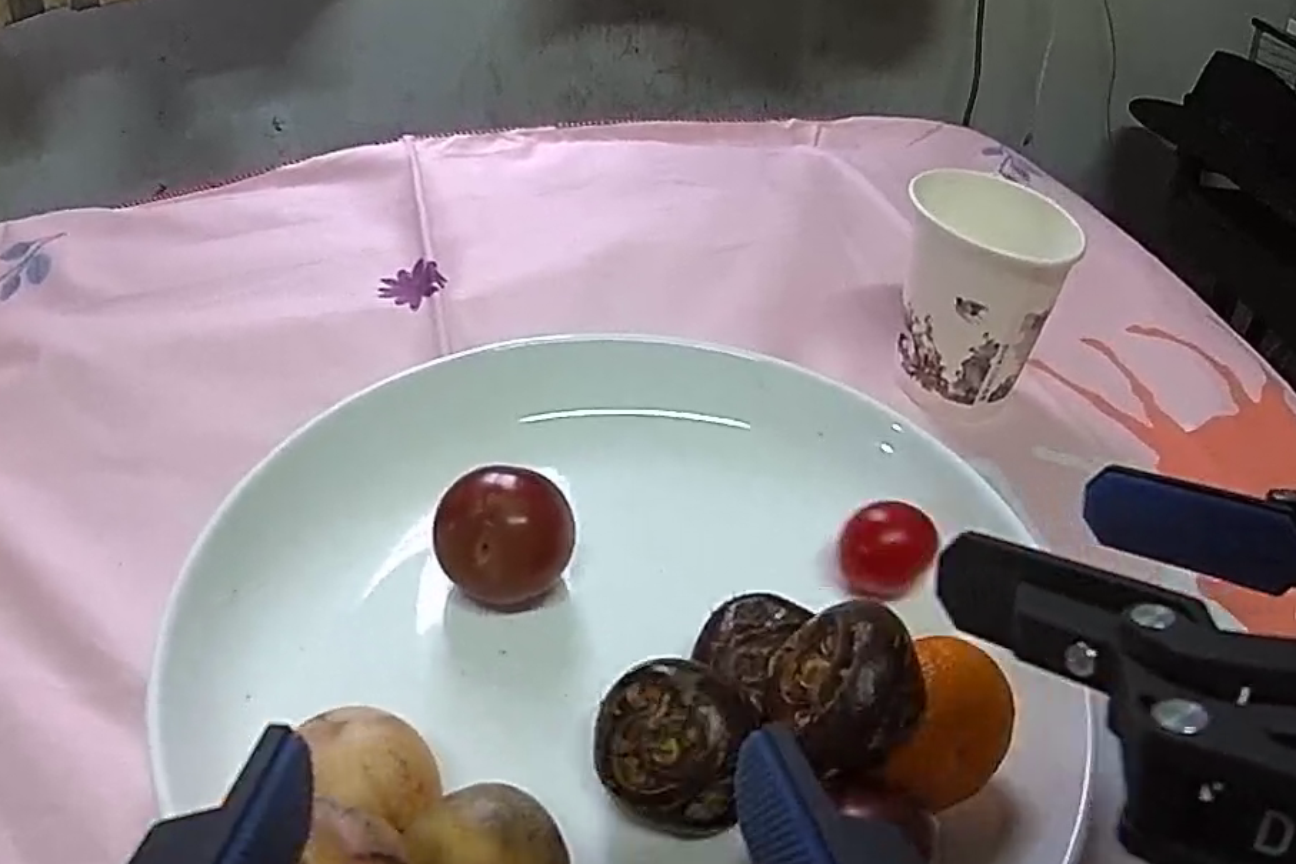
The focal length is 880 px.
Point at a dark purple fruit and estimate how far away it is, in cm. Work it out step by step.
Pixel: (673, 766)
Edges: (649, 822), (691, 662)
Span in pixels = sqrt((691 - 649)^2 + (822 - 662)^2) = 165 px
Real span ≈ 4.0 cm
Depth = focal length * real span / span in pixels = 880 * 4.0 / 165 = 21.3 cm
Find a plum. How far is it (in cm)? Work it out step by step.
Pixel: (505, 534)
Edges: (470, 600), (535, 469)
Span in pixels = sqrt((535 - 470)^2 + (600 - 469)^2) = 146 px
Real span ≈ 4.1 cm
Depth = focal length * real span / span in pixels = 880 * 4.1 / 146 = 24.7 cm
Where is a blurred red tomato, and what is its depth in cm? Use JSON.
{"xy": [888, 549], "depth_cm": 24.8}
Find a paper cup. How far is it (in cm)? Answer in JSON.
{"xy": [988, 294], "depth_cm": 27.8}
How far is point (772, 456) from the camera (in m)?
0.294
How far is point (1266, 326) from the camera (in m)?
0.833
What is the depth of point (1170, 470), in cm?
29.1
